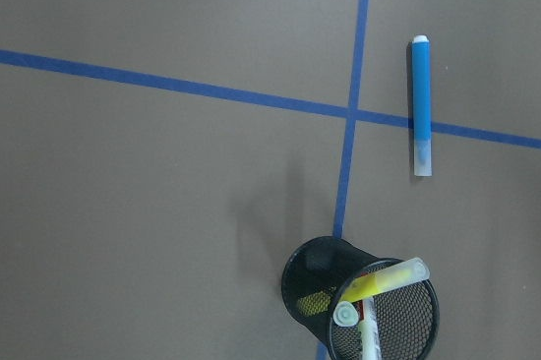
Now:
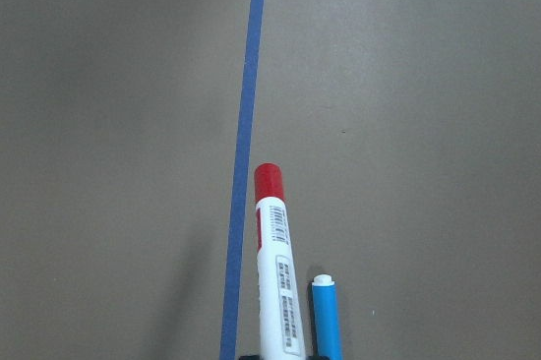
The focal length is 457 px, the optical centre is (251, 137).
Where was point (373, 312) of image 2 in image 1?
[446, 66]
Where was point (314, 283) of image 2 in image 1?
[414, 42]
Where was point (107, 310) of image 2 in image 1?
[278, 43]
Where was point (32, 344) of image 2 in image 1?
[229, 61]
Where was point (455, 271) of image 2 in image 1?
[499, 46]
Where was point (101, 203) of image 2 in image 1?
out of view
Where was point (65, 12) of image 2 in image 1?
out of view
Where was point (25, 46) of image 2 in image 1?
out of view
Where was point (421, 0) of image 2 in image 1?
out of view
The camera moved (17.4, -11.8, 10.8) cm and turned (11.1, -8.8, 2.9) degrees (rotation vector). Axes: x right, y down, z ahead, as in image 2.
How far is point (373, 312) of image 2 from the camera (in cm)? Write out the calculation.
Match in image 1: (446, 66)
Lens distortion: small
Without the rotation = (446, 66) rotated by (-11.1, 8.8, -2.9) degrees = (530, 141)
Shift in y = 141 − 312 = -171 px
Pixels from centre = 141 − 137 = 4 px
Depth = (focal length × move down − pixels from centre × move ahead) ÷ shift = (457 × (-11.8) − 4 × 10.8) ÷ (-171) = (-5392.6 − 43.2) ÷ (-171) = -5435.8 ÷ (-171) = 31.8 cm
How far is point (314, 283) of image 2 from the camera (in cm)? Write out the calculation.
Match in image 1: (414, 42)
Lens distortion: small
Without the rotation = (414, 42) rotated by (-11.1, 8.8, -2.9) degrees = (490, 118)
Shift in x = 490 − 314 = 176 px
Pixels from centre = 490 − 251 = 239 px
Depth = (focal length × move right − pixels from centre × move ahead) ÷ shift = (457 × 17.4 − 239 × 10.8) ÷ 176 = (7951.8 − 2581.2) ÷ 176 = 5370.6 ÷ 176 = 30.5 cm
